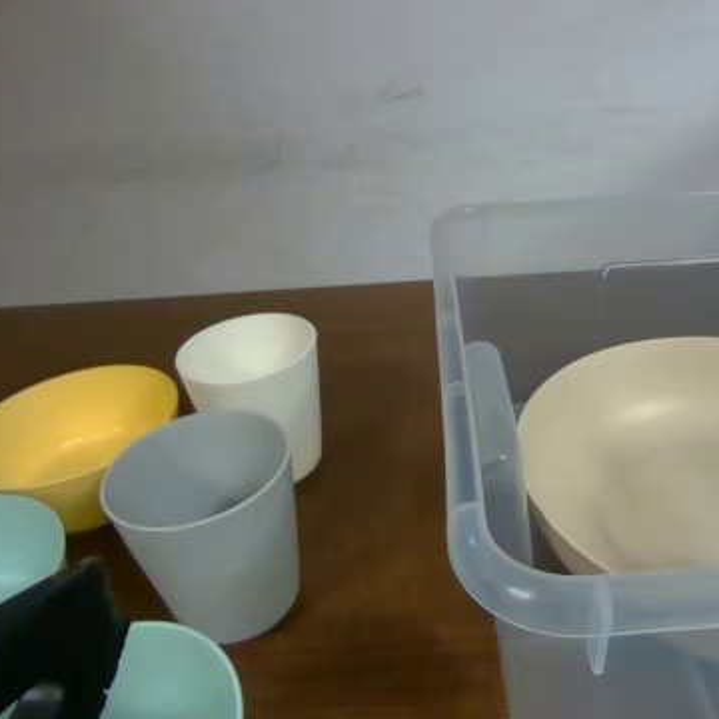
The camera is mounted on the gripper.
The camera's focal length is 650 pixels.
keeping the gripper still, which horizontal direction in the frame should the yellow bowl at pixel column 36, row 450 go to line up with it?
Answer:
right
I need the yellow bowl at pixel column 36, row 450 at the cup at pixel column 196, row 490. Do I move it left or right in the picture?
Answer:
right
